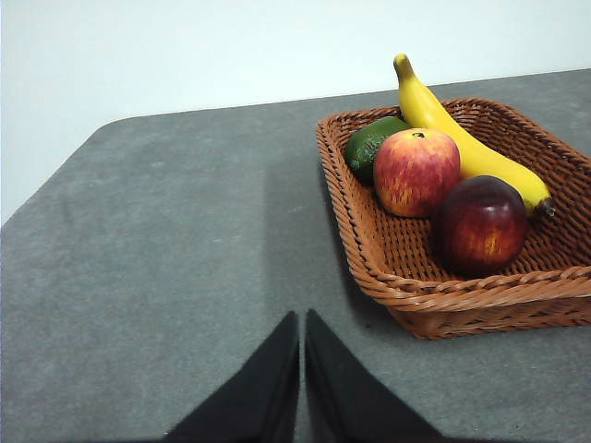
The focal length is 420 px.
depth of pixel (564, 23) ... 68.7 centimeters
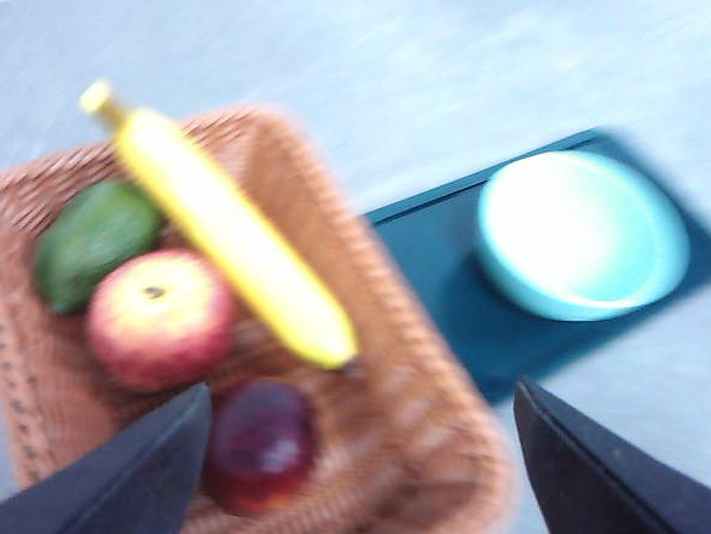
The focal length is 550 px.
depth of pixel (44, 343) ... 28.7 centimeters
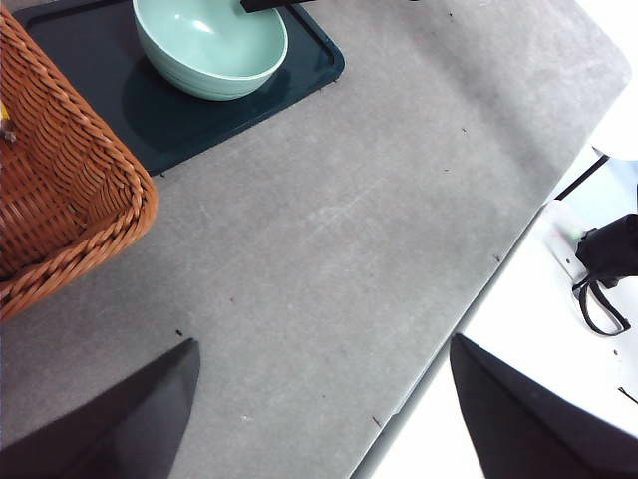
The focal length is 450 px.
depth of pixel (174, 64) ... 33.3 centimeters
